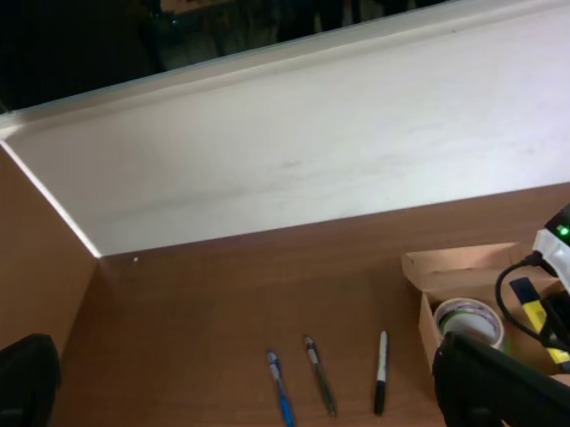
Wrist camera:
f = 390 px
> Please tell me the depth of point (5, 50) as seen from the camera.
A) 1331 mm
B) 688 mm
B
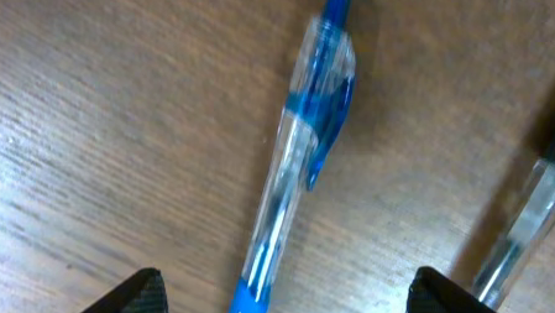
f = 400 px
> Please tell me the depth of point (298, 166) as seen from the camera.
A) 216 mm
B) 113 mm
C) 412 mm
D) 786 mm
B
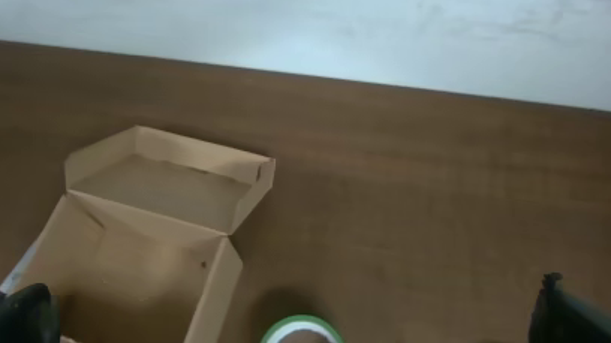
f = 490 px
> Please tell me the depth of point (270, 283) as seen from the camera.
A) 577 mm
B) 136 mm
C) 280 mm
A
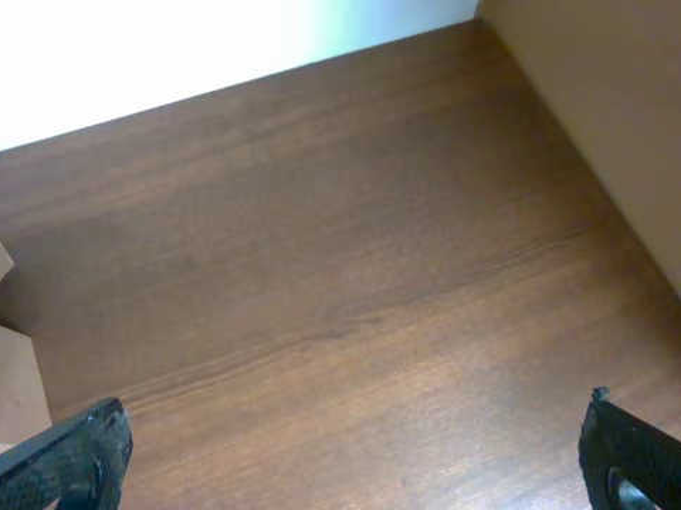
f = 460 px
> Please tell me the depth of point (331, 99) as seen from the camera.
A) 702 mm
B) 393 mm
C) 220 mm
A
